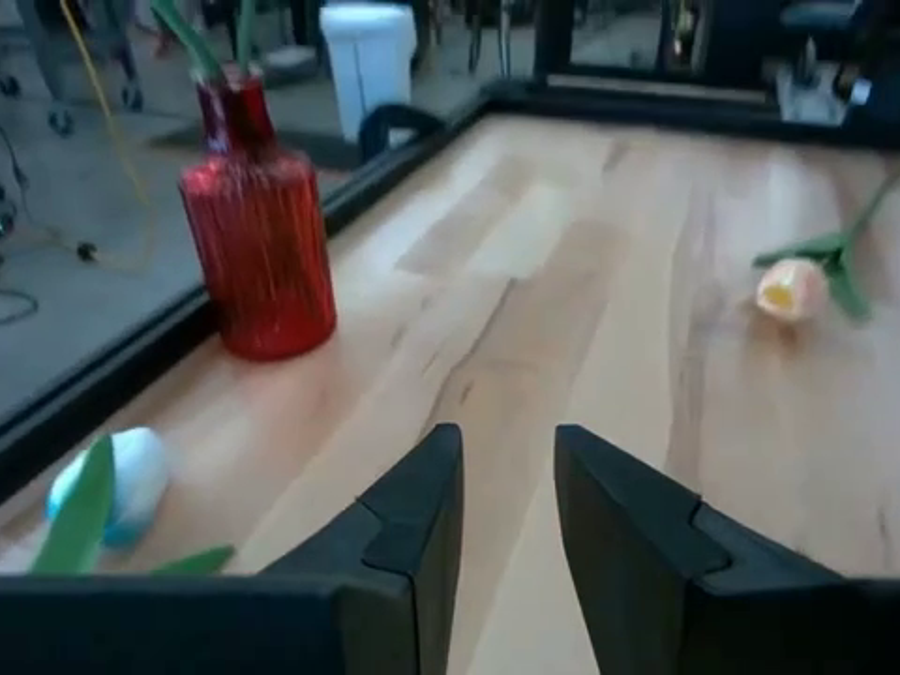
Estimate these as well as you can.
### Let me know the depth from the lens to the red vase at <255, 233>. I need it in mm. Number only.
260

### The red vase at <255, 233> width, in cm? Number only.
5.5

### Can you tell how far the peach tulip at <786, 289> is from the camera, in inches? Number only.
11.7

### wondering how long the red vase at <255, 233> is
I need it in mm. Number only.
118

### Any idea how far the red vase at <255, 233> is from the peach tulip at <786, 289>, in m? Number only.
0.252

